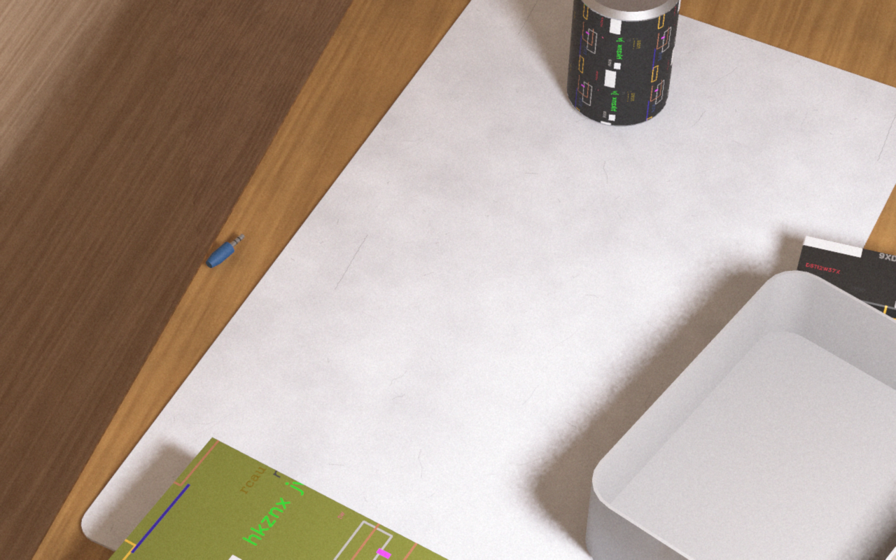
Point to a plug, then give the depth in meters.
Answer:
(222,252), 1.393 meters

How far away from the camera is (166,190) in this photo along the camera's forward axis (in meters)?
2.149

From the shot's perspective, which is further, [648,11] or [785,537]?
[648,11]

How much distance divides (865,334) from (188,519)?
1.452ft

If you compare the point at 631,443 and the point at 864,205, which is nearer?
the point at 631,443

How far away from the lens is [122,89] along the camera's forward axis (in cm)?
196.1

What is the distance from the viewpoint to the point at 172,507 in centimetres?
122.9

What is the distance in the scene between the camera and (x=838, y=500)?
4.170 feet

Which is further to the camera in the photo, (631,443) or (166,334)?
(166,334)

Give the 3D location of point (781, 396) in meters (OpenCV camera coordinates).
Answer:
(0.214, 0.075, 1.323)

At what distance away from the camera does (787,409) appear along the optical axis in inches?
51.84

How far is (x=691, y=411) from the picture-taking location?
1309 mm

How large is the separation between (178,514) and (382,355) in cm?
19.0

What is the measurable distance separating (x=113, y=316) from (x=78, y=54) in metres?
0.348

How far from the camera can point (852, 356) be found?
133.5 centimetres

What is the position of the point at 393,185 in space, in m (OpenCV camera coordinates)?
(-0.038, -0.066, 1.444)

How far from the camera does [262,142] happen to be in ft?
8.457

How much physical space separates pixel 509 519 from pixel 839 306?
254mm
